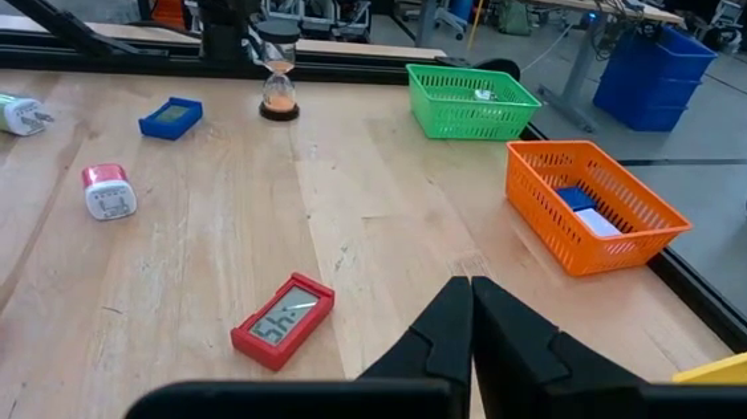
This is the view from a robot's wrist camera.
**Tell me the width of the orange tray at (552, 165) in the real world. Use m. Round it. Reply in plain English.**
Around 0.16 meters, I'd say.

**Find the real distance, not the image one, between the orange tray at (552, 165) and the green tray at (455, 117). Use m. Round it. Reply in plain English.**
0.13 meters or so.

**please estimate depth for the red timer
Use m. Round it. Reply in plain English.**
Maybe 0.27 meters.

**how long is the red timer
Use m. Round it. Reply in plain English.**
around 0.06 meters

